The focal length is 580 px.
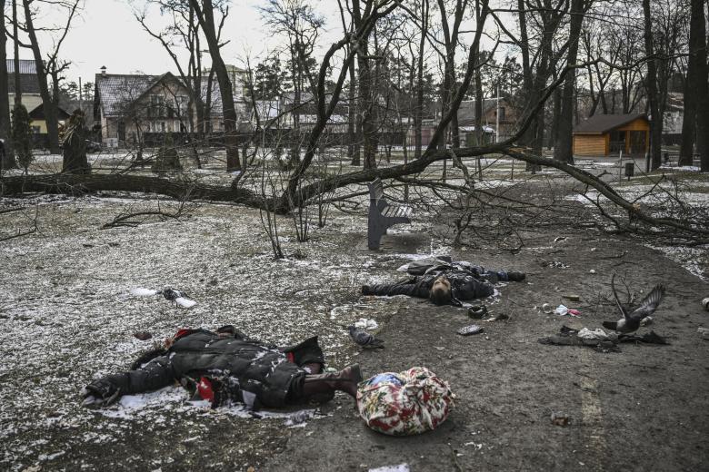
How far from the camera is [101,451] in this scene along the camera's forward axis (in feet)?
8.65

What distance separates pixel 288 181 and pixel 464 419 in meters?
5.53

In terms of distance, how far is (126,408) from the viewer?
304 cm

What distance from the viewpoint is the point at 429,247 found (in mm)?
7520

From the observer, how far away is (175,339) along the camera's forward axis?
3.49m

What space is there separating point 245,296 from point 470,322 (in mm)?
2034

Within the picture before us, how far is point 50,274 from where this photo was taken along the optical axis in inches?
238

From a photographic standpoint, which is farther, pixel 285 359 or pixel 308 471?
pixel 285 359

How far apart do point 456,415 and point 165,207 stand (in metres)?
9.47

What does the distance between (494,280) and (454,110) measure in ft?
10.1

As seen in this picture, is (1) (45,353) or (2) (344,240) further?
(2) (344,240)

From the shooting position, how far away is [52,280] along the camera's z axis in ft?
19.0

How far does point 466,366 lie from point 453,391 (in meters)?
0.41

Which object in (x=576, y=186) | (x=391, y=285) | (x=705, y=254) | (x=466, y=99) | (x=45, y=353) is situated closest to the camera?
(x=45, y=353)

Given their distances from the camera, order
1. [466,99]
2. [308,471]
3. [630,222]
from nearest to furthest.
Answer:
[308,471] < [630,222] < [466,99]

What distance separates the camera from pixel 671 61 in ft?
99.5

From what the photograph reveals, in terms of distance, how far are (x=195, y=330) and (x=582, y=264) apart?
14.6 ft

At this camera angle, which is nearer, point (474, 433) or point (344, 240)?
point (474, 433)

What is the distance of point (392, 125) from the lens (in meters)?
12.7

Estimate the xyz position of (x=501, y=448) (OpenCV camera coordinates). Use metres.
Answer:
(0.66, 0.96, 2.59)

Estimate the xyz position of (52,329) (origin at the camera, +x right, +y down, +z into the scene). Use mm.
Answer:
(-2265, 698, 4320)

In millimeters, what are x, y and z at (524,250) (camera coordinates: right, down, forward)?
(2135, 188, 7223)

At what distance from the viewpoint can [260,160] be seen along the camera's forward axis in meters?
7.20
